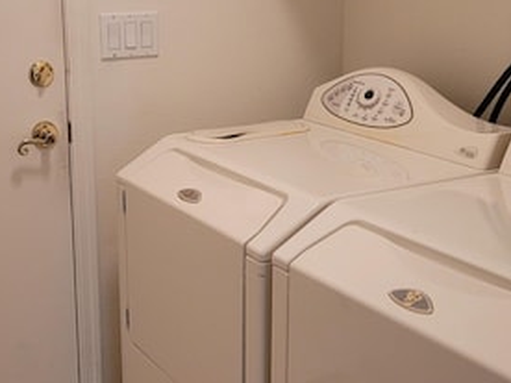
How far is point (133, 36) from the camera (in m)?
2.34
